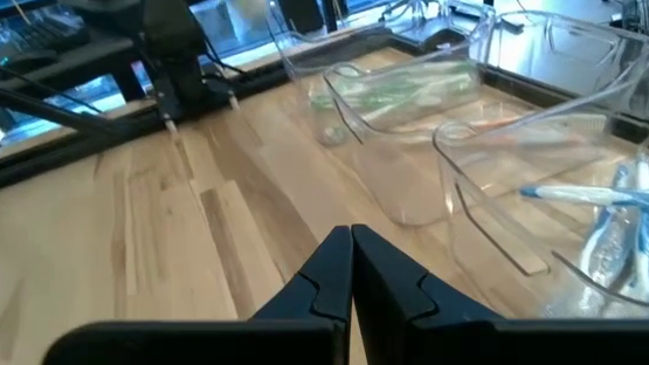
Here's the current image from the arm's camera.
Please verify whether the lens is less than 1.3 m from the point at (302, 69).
Yes.

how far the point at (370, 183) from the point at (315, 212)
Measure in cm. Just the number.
6.8

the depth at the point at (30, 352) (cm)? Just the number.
30.8

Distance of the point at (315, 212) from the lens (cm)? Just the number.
38.2

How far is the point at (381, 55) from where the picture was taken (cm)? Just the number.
68.1

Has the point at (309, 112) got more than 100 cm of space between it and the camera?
No.

